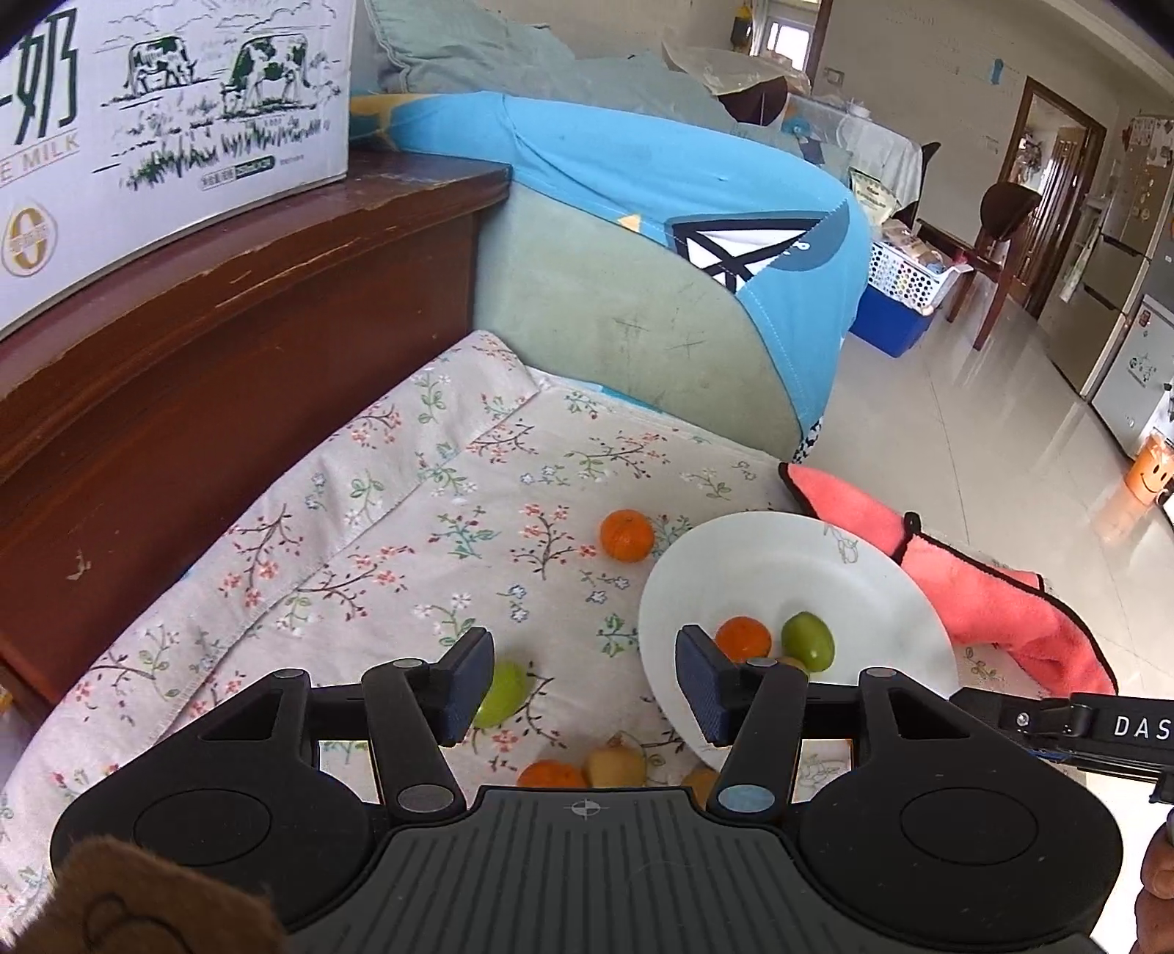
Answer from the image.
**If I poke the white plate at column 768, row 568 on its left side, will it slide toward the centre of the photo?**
no

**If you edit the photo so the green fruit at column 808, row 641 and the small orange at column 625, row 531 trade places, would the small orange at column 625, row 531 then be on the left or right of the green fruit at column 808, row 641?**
right

